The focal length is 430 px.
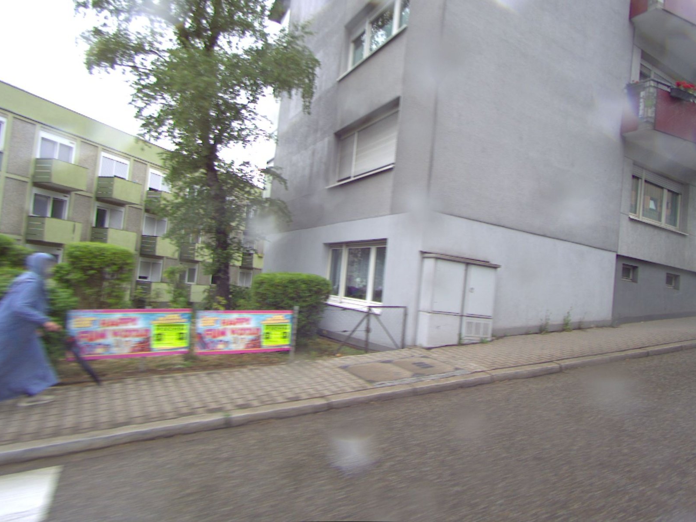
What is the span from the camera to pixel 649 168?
11645 mm

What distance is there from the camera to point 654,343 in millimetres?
8265

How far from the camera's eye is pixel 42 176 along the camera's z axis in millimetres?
20714

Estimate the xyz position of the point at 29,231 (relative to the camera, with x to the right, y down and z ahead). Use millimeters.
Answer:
(-15392, -1354, 20752)

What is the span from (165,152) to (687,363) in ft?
36.3

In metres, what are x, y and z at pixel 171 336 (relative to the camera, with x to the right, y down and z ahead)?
(-2.37, 0.97, 5.75)

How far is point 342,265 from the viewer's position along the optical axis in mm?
10385

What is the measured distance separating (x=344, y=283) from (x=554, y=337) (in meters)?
4.75

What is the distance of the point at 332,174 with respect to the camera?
1120 cm

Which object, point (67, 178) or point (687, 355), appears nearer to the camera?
point (687, 355)

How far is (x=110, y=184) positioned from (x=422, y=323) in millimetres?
22235

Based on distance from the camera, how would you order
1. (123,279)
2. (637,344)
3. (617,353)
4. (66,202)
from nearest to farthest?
1. (123,279)
2. (617,353)
3. (637,344)
4. (66,202)

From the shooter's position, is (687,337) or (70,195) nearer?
(687,337)

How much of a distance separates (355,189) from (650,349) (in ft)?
21.6

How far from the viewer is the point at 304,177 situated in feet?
40.9

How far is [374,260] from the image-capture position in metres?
9.45

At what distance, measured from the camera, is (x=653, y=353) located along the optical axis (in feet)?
25.6

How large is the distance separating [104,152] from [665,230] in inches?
1041

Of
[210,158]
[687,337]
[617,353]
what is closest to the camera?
[617,353]

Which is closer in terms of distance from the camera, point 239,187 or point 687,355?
point 687,355

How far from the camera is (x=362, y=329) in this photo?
29.1ft

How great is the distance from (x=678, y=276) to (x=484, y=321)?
327 inches

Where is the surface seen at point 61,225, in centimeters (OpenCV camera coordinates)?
(-1416, -169, 2121)
